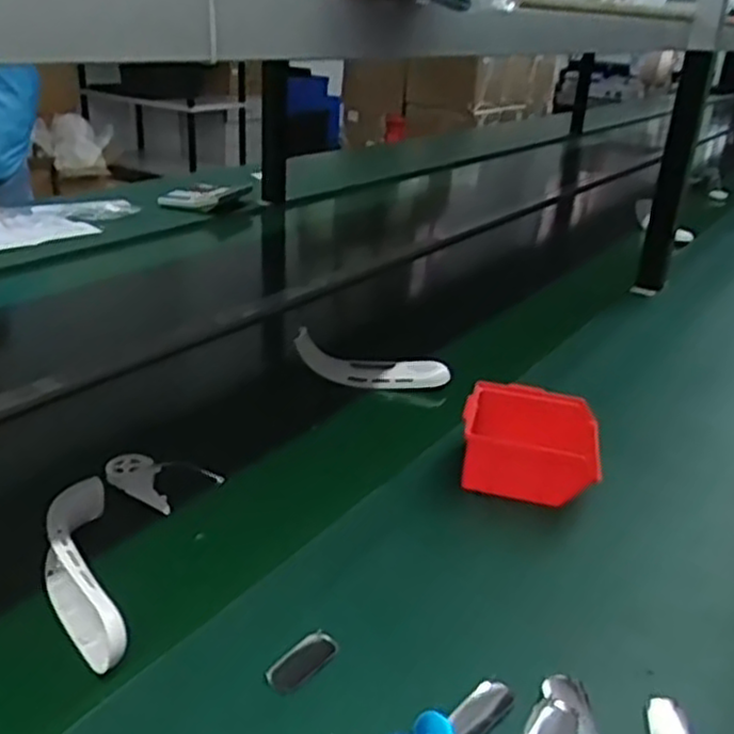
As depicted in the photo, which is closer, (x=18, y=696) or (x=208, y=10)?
(x=208, y=10)

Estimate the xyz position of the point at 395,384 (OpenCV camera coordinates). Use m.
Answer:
(0.035, 0.022, 0.960)

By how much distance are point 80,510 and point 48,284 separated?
5.442 feet

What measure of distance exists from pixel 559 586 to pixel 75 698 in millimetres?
384

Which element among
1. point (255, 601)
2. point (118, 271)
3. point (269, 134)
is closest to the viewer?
point (255, 601)

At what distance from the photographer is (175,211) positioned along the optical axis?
5.475ft

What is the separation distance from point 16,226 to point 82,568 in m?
1.06

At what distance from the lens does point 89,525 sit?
66.7cm

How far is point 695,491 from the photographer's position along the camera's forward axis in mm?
759

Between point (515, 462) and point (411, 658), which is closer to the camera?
point (411, 658)

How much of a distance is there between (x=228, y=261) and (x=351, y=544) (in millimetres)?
1279

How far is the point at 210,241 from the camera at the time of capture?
5.708 feet

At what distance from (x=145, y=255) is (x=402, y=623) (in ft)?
5.18

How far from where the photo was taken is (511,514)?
28.60 inches

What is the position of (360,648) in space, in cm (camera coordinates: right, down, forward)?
(-0.5, 20.7, 56.5)

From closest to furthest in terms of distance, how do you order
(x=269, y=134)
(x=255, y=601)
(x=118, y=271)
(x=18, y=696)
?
(x=18, y=696), (x=255, y=601), (x=269, y=134), (x=118, y=271)

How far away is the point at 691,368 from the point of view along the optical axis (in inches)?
41.03

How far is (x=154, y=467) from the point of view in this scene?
0.74m

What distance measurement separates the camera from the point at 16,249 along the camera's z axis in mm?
1341

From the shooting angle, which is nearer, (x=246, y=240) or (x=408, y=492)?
(x=408, y=492)

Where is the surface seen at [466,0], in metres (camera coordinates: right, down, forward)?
(0.067, -0.247, 0.517)

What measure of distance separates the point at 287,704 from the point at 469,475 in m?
0.30

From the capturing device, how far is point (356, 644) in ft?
1.86
